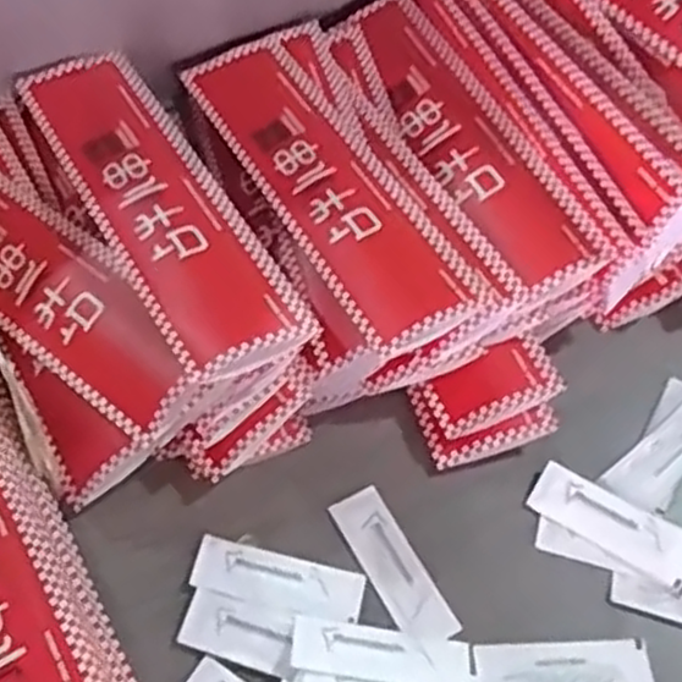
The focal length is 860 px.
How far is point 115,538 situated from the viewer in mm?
475

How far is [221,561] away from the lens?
46.4 centimetres

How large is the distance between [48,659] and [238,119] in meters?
0.36

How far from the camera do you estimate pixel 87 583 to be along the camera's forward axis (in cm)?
44.6

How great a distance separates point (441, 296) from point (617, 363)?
14.5cm

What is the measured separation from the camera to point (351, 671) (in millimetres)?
434

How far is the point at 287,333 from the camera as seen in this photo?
0.44m

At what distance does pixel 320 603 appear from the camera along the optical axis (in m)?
0.46

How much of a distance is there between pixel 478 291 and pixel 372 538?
151 mm

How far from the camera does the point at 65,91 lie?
0.56 m

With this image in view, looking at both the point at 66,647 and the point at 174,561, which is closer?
the point at 66,647

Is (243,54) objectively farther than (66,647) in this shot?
Yes

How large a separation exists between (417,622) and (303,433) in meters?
0.12

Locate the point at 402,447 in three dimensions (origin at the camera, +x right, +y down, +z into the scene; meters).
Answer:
(0.036, 0.064, 0.514)

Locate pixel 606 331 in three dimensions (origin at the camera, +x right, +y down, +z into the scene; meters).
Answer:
(0.171, -0.006, 0.565)

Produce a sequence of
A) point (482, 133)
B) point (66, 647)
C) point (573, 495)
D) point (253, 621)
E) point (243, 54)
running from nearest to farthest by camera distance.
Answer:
point (66, 647), point (253, 621), point (573, 495), point (482, 133), point (243, 54)

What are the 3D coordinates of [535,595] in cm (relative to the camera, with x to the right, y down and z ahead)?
(10.7, 14.1, 47.7)

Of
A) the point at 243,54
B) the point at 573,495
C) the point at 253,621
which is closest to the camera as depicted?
the point at 253,621

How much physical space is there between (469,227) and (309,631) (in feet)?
0.82

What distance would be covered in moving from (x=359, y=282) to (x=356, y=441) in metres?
0.10

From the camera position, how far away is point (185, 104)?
638 millimetres

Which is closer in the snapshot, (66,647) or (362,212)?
(66,647)

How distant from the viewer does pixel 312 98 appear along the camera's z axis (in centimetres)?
59.1
